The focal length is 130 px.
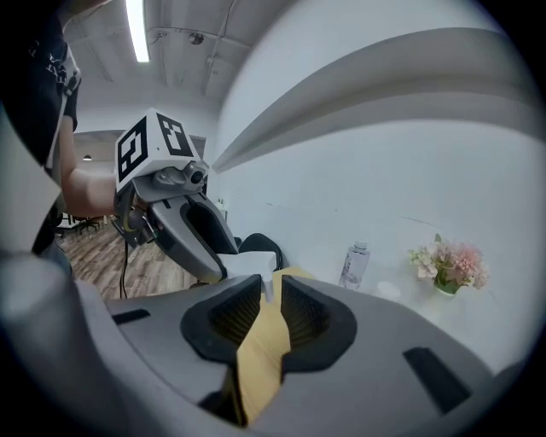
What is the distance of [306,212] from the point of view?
55.5 centimetres

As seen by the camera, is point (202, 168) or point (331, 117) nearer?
point (202, 168)

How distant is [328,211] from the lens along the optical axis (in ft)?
1.509

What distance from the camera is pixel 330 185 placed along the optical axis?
0.456 m

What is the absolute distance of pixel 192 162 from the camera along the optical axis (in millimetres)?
134

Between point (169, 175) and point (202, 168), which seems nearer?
point (169, 175)

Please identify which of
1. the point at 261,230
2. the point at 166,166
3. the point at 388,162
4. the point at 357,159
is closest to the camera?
the point at 166,166

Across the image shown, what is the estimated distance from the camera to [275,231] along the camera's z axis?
2.447ft

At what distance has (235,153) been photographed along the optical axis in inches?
56.72

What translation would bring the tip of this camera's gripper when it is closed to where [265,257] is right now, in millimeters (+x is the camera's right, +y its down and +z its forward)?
(-2, -3, 36)

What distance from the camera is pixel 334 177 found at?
43.8 cm

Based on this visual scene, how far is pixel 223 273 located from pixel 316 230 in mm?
447

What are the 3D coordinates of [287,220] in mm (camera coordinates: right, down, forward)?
(71, 35, 663)

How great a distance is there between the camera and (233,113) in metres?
1.161

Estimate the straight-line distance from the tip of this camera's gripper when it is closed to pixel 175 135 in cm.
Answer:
18.7

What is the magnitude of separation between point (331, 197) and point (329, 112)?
369 millimetres

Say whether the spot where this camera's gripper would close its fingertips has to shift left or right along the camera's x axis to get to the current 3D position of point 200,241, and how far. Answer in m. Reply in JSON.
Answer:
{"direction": "left", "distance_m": 0.066}

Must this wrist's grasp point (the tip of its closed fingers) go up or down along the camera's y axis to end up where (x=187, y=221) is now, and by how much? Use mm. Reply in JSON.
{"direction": "up", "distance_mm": 45}

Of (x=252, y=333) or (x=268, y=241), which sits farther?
(x=268, y=241)

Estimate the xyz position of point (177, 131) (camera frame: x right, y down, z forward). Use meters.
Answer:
(-0.124, -0.107, 0.126)

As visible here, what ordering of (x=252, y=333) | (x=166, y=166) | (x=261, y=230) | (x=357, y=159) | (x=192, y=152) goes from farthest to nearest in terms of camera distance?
(x=261, y=230) > (x=357, y=159) > (x=252, y=333) > (x=192, y=152) > (x=166, y=166)

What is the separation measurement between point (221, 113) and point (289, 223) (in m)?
2.707

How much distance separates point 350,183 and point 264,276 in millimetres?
417

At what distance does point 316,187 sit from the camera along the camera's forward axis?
51.3 centimetres

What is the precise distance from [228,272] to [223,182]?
222.7 cm

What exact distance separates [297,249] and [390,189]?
445 millimetres

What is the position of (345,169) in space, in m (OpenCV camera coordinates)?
(0.251, -0.156, 0.404)
